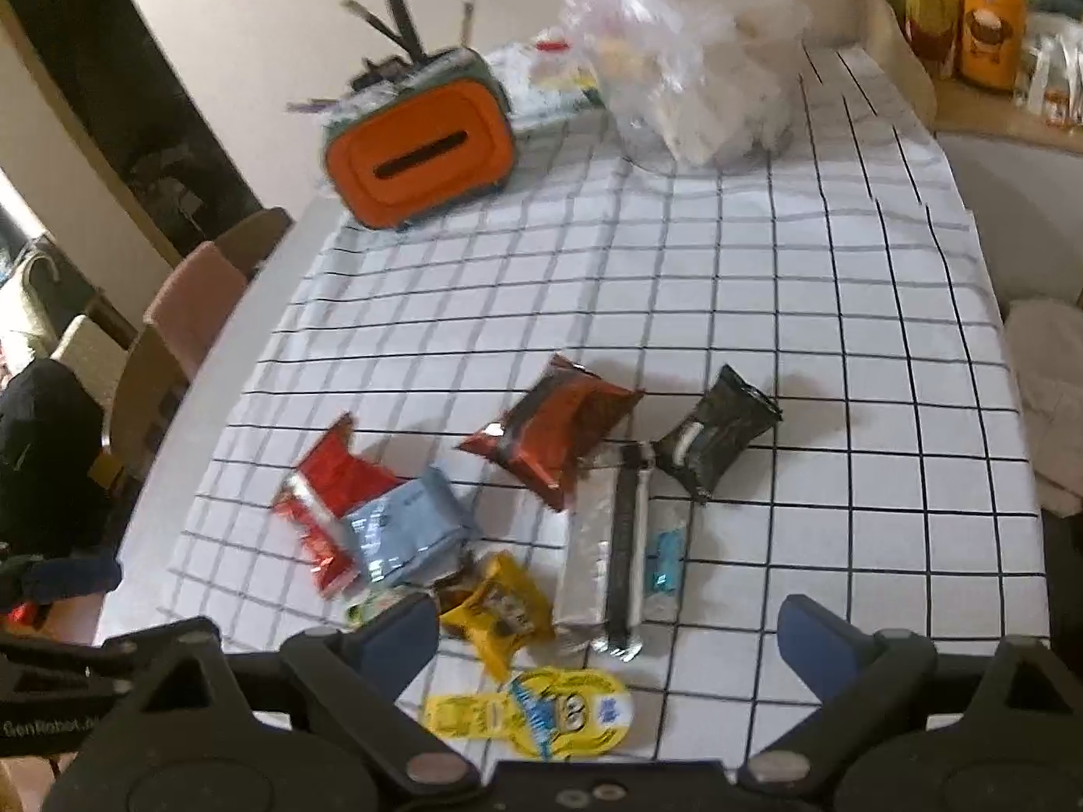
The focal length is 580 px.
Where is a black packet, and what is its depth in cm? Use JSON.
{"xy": [698, 451], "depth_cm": 32.9}
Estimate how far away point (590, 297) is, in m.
0.447
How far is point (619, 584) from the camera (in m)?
0.307
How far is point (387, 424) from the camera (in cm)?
43.0
